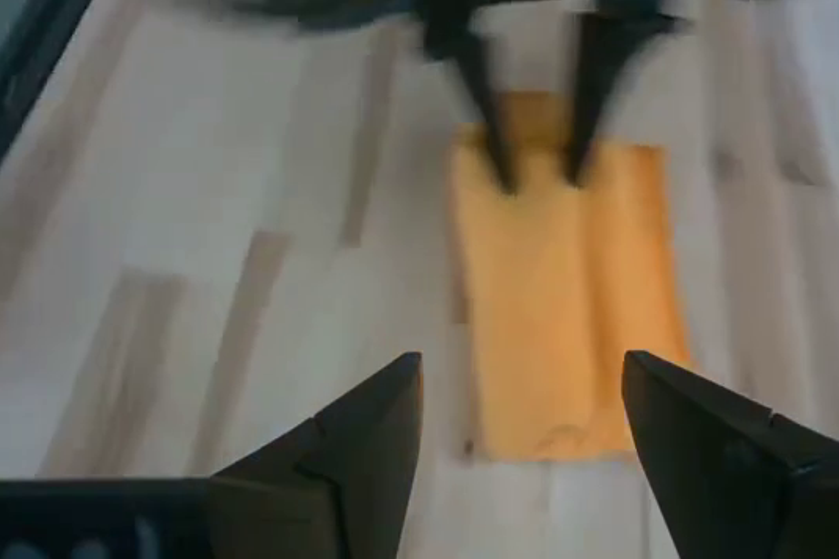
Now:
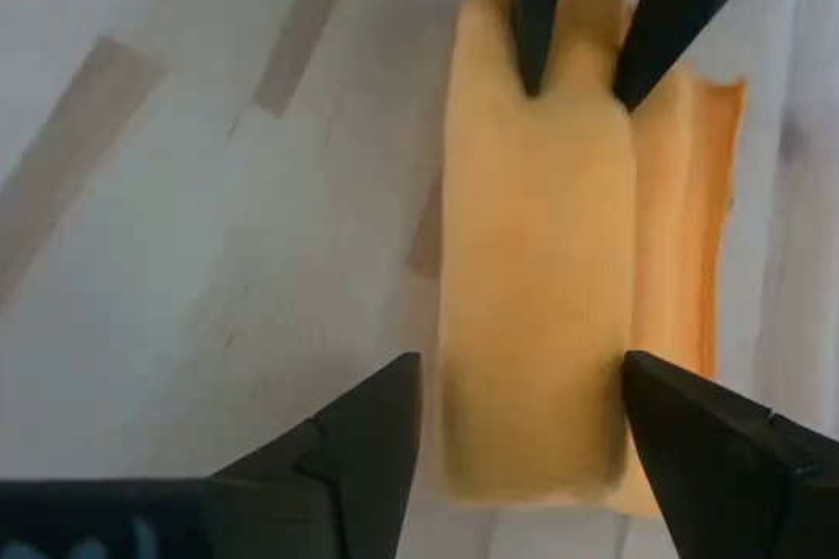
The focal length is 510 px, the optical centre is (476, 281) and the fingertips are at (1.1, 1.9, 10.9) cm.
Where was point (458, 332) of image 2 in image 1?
[485, 353]
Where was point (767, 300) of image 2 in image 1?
[731, 293]
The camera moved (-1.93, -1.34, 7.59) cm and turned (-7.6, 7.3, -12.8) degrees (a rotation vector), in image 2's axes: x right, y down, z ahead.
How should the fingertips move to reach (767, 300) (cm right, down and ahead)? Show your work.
Same point in image 1: (731, 293)
Lens distortion: small
With the camera's turn undone = (731, 293) rotated by (7.6, -7.3, 12.8) degrees = (653, 273)
Disparity in x = 653 - 767 = -114 px
Pixels from centre = 653 - 476 = 177 px
Depth = (focal length · move right - pixels from centre · move ahead) / disparity = (510 · (-1.93) - 177 · 7.59) / (-114) = (-984.3 - 1343.43) / (-114) = -2327.73 / (-114) = 20.4 cm
Right of the camera ≈ 11.8 cm
Down from the camera ≈ 0.8 cm
From the fingertips = (right, down, depth) - fingertips = (11.8, 0.8, 20.4) - (1.1, 1.9, 10.9) = (10.7, -1.1, 9.5) cm
Would closing now pinch that exact spot? no
